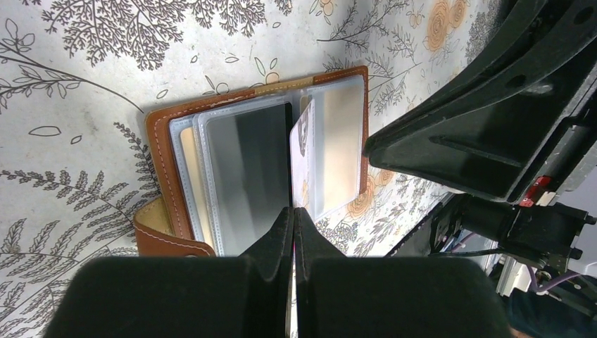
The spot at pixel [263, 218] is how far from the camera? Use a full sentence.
The camera depth at the spot at pixel [263, 218] is 177 millimetres.

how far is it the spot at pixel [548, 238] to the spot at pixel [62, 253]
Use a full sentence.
The 3D distance between the spot at pixel [548, 238] and the spot at pixel [62, 253] comes to 491 millimetres.

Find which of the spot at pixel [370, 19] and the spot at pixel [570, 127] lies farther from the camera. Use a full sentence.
Between the spot at pixel [370, 19] and the spot at pixel [570, 127], the more distant from the lens is the spot at pixel [370, 19].

